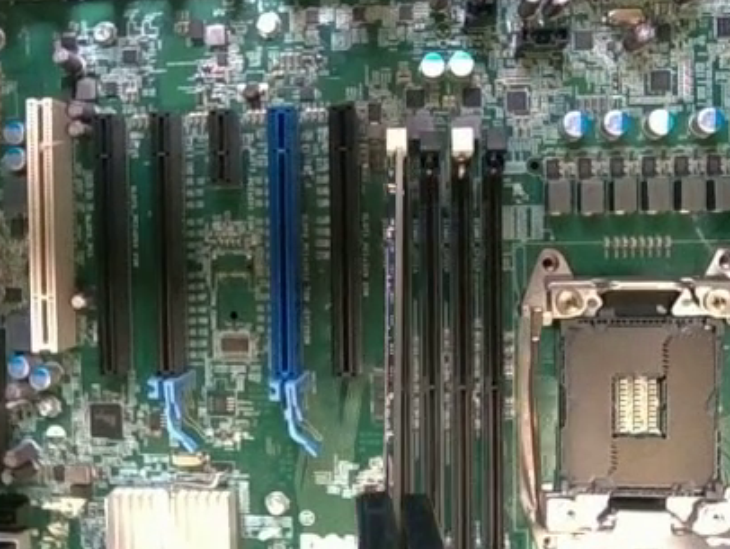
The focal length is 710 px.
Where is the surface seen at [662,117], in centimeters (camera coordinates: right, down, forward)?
(9.5, -5.0, 22.6)

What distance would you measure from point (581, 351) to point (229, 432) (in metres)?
0.124

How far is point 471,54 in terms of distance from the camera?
23.6cm

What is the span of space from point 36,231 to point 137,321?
0.046 m

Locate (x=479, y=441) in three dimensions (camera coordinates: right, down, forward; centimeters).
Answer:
(3.8, 5.6, 24.2)

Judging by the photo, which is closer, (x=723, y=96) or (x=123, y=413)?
(x=723, y=96)

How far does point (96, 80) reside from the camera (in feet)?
0.803

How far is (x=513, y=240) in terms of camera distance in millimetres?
239

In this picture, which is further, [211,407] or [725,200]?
[211,407]

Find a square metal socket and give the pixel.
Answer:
(639, 409)

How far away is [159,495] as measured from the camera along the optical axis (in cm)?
24.4

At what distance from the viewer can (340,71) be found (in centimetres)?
24.0

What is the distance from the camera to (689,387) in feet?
0.776

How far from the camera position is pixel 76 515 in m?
0.254

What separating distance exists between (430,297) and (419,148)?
0.051 m

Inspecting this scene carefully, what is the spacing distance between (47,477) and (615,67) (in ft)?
0.802

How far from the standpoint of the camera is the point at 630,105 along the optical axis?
0.234m

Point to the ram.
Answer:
(396, 332)
